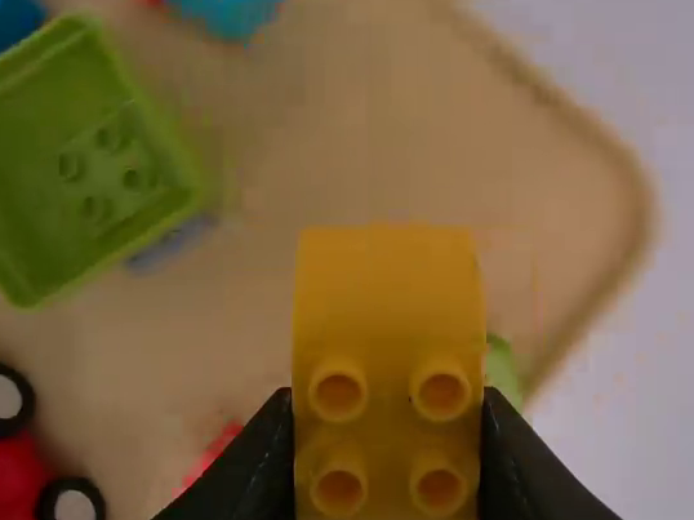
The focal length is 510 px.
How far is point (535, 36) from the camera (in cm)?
19.5
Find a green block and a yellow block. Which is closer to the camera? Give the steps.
Green block: pixel (76, 172), depth: about 16.9 cm
Yellow block: pixel (388, 316), depth: about 8.1 cm
Compare the depths: 8.1 < 16.9
Closer to the camera: yellow block
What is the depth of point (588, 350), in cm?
19.4
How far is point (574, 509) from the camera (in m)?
0.055
